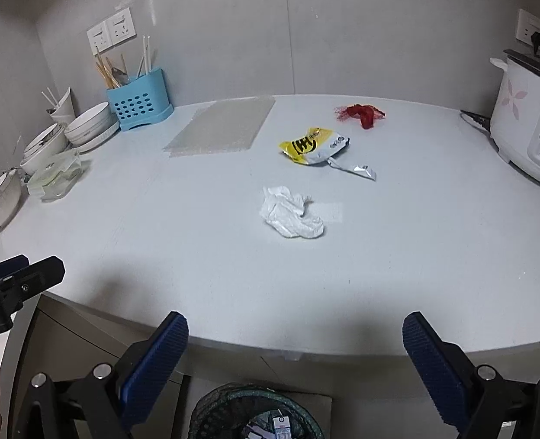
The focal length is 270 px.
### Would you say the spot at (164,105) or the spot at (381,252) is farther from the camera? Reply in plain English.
Between the spot at (164,105) and the spot at (381,252), the greater distance from the camera belongs to the spot at (164,105).

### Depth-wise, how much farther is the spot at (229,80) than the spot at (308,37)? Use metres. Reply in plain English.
The range offset of the spot at (229,80) beyond the spot at (308,37) is 0.112 m.

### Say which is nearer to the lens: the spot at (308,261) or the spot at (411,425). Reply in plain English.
Comparing how far the spot at (308,261) and the spot at (411,425) are from the camera, the nearer is the spot at (308,261).

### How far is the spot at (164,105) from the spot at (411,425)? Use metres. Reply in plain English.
The spot at (164,105) and the spot at (411,425) sit about 1.308 m from each other.

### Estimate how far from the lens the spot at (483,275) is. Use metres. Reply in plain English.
The estimated depth of the spot at (483,275) from the camera is 0.219 m.

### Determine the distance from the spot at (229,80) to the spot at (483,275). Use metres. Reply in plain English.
The actual distance between the spot at (229,80) and the spot at (483,275) is close to 0.634 m.

